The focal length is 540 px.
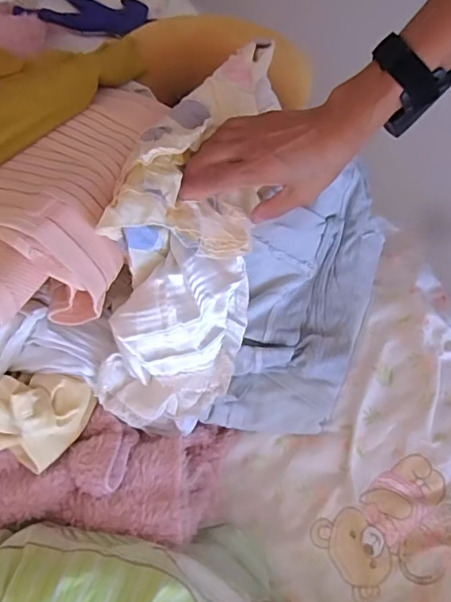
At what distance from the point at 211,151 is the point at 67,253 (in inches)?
5.70

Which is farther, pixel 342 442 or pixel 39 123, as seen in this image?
pixel 342 442

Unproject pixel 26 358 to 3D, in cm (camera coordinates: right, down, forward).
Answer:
(-17.5, 5.0, 49.2)

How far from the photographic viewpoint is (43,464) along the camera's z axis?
47.6cm

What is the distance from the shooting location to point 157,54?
1.913ft

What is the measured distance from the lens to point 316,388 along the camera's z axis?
54.9 cm

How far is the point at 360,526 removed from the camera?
20.76 inches

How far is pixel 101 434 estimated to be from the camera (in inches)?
19.70

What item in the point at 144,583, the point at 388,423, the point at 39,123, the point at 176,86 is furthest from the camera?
the point at 176,86

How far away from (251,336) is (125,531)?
20.5 cm

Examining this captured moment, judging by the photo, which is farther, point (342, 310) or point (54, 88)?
point (342, 310)

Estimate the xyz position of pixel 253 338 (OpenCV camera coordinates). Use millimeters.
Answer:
(30, 36, 535)

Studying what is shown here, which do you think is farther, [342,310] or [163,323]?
[342,310]

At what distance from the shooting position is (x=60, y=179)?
17.82 inches

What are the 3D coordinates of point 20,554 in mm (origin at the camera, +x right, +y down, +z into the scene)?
(-156, 195, 434)

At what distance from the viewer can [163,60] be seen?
1.928 ft

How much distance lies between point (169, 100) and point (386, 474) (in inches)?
18.43

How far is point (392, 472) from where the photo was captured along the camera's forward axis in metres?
0.537

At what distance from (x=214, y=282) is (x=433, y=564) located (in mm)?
346

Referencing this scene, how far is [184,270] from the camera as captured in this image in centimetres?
46.3

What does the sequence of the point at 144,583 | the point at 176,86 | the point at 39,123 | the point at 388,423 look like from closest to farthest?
the point at 144,583
the point at 39,123
the point at 388,423
the point at 176,86

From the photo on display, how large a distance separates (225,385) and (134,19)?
1.624 feet

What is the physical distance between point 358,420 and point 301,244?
0.192 m
